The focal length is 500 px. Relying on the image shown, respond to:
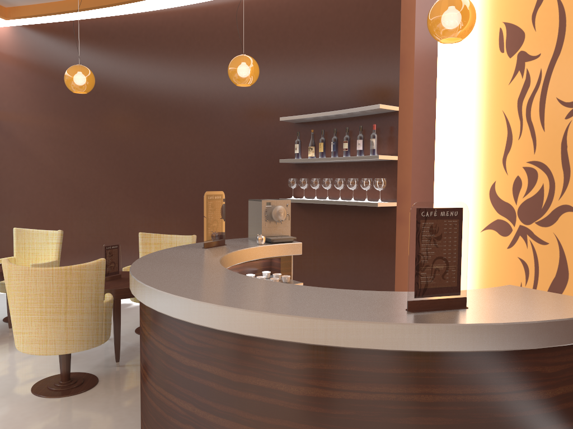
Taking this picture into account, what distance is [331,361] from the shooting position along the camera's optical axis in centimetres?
181

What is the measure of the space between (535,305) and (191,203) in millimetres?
4938

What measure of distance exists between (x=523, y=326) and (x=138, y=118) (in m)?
5.87

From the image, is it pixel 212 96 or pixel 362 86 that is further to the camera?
pixel 212 96

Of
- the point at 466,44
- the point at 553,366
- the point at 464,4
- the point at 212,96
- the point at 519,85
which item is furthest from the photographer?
the point at 212,96

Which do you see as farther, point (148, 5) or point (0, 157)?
point (0, 157)

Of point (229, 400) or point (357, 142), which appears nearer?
point (229, 400)

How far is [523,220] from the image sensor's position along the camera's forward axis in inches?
168

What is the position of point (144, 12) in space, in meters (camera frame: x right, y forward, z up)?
(-1.86, 6.49, 2.65)

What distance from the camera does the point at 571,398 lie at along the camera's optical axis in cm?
189

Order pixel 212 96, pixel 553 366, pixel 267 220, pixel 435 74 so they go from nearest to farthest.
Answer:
pixel 553 366 < pixel 267 220 < pixel 435 74 < pixel 212 96

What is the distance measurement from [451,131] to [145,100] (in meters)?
3.92

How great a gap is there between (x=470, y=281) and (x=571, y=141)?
161cm

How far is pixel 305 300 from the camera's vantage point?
2.03 metres

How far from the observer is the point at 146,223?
6.66m

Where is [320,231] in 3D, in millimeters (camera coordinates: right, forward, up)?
(368, 5300, -182)

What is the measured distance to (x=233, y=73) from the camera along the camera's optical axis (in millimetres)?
4582

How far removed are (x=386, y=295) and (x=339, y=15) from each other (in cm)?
372

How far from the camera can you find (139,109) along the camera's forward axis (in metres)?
6.60

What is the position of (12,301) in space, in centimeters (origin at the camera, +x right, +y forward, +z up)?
(-194, 351, -62)

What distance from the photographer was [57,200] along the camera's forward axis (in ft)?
23.3

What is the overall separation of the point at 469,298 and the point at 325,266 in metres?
3.22

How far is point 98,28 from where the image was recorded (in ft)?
22.1
